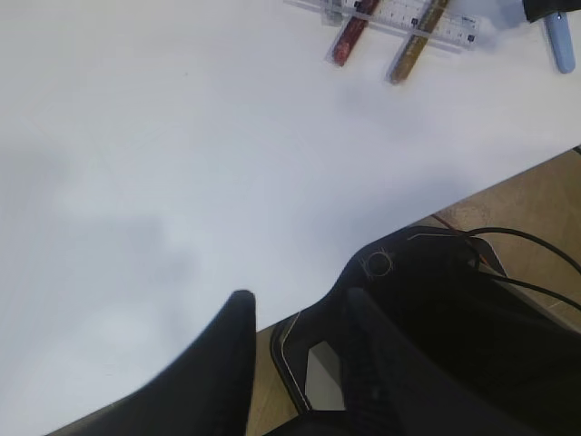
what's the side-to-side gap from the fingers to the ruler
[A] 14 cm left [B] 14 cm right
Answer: [B]
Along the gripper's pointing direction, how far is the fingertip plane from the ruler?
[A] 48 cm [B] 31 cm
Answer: [B]
